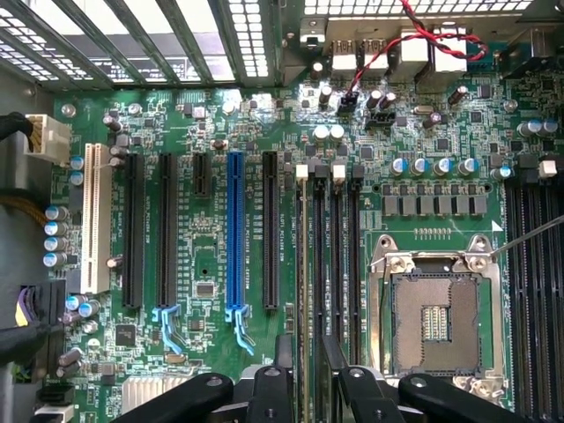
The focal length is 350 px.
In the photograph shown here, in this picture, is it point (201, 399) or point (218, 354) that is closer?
point (201, 399)

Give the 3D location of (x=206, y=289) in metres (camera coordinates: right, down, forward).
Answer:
(-0.045, 0.044, 0.207)

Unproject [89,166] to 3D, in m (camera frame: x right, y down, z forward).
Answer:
(-0.110, -0.028, 0.198)

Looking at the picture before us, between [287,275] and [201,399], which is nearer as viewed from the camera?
[201,399]

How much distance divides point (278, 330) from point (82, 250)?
4.79 inches

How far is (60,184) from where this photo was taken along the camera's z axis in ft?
0.697

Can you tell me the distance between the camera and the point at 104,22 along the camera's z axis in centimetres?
15.4

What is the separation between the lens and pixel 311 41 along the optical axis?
0.190 metres

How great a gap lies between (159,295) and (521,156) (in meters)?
0.228

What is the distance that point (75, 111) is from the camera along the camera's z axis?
0.706 ft

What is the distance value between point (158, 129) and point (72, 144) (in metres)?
0.054

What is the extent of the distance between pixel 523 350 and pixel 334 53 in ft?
0.668

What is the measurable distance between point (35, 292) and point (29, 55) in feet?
0.405

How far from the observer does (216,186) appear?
21.1 centimetres

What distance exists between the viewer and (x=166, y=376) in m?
0.202

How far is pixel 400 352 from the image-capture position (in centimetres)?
20.1

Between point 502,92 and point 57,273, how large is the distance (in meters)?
0.294

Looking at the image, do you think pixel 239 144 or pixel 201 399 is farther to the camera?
pixel 239 144

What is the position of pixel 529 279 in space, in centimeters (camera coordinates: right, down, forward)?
(14.5, 3.8, 20.1)

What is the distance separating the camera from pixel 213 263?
208mm

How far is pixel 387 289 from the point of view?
0.204 metres
